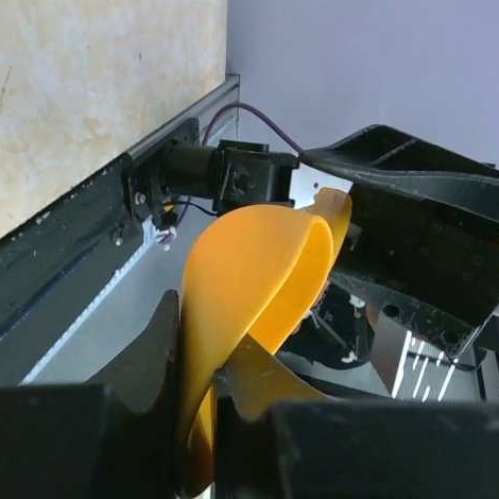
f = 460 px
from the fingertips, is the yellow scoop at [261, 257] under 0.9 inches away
Nope
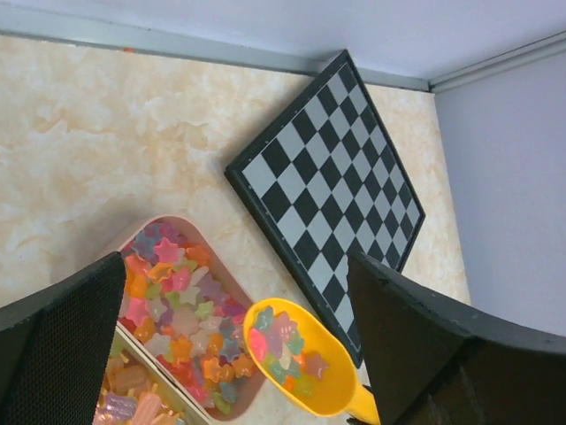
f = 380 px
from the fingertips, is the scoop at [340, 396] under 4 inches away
Nope
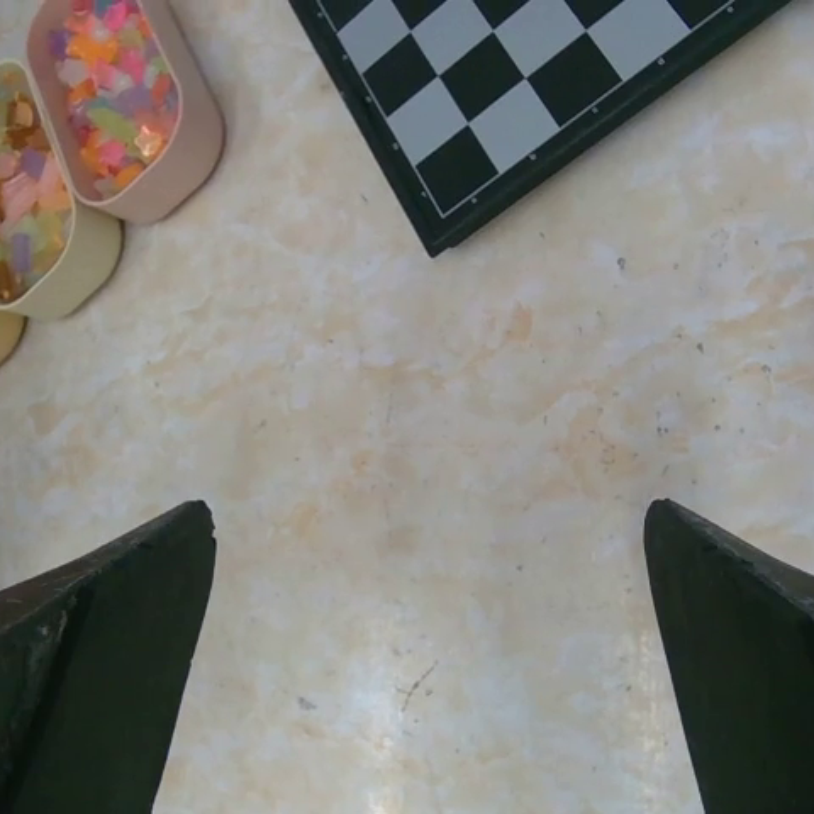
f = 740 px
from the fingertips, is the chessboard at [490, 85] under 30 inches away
Yep
